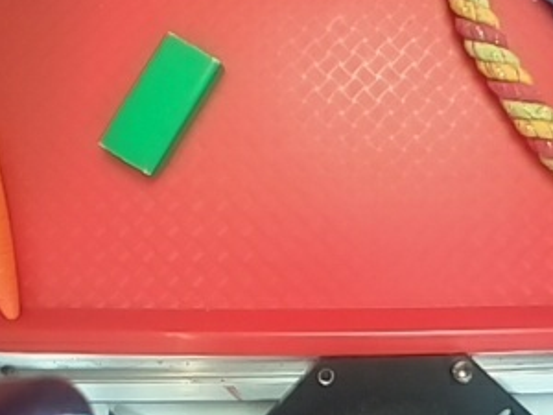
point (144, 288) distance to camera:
297 millimeters
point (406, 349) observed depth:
272 millimeters
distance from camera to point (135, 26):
300 millimeters
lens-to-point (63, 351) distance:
290 millimeters
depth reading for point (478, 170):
281 millimeters
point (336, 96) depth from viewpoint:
288 millimeters
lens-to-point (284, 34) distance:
291 millimeters
